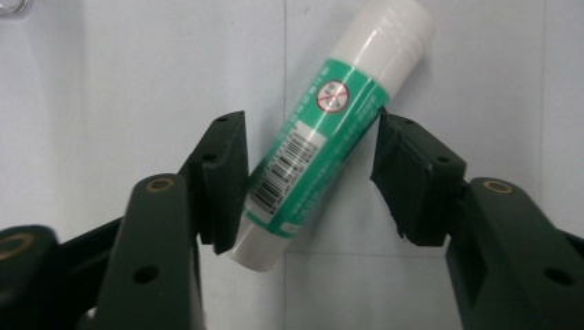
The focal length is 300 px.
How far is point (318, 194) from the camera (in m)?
0.10
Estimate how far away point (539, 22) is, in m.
0.10
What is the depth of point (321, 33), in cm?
11.3
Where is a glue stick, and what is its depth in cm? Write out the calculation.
Position in the image: (324, 138)
Edges: (295, 110), (352, 149)
Span in pixels = sqrt((352 - 295)^2 + (149 - 110)^2) = 69 px
Actual span: about 2.2 cm
Distance = focal length * actual span / span in pixels = 300 * 2.2 / 69 = 9.6 cm
